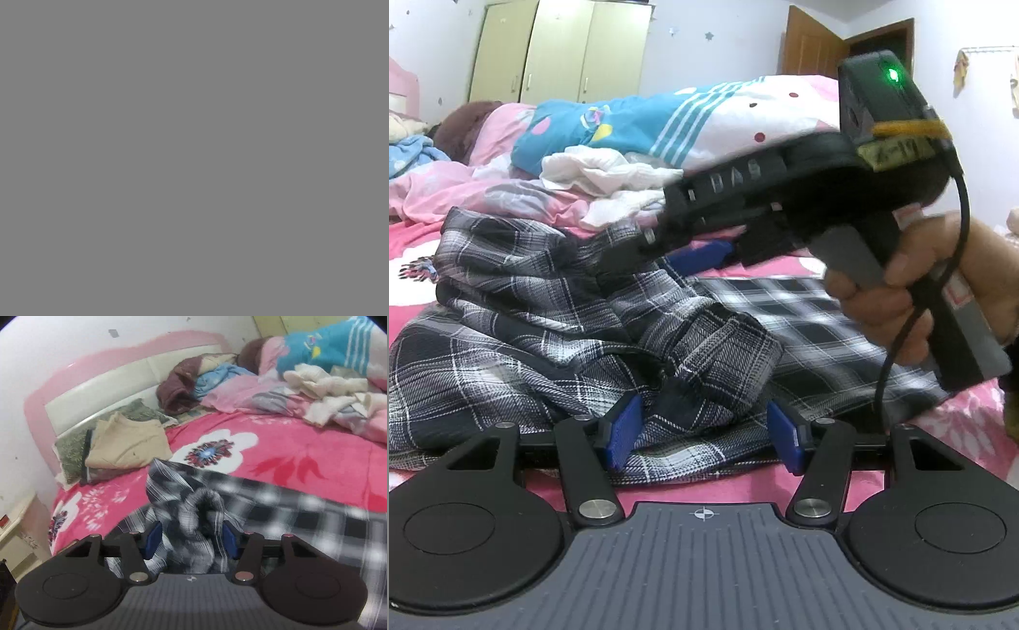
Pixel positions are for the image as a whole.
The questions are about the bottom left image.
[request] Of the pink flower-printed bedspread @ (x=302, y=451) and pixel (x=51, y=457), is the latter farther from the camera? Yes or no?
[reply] yes
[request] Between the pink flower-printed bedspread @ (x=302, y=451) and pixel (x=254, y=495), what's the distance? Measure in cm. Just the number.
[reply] 17.1
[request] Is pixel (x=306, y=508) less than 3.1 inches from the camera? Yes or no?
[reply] no
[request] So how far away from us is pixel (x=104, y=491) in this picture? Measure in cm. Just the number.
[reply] 45.4
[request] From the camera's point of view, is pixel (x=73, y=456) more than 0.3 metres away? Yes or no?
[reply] yes
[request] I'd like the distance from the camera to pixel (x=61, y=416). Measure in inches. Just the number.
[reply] 27.6
